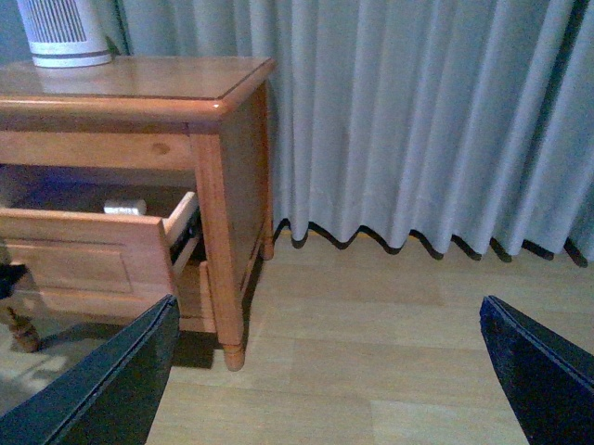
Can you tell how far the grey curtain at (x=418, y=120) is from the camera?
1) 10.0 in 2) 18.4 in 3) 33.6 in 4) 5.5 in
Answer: 3) 33.6 in
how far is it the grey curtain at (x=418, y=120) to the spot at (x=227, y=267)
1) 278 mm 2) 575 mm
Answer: 2) 575 mm
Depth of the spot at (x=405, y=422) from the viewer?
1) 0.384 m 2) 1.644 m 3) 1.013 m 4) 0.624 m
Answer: 4) 0.624 m
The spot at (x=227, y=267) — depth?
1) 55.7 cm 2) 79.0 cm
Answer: 1) 55.7 cm
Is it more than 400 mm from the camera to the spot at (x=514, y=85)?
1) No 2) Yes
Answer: 2) Yes
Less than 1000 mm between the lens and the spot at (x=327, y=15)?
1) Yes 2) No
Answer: 1) Yes
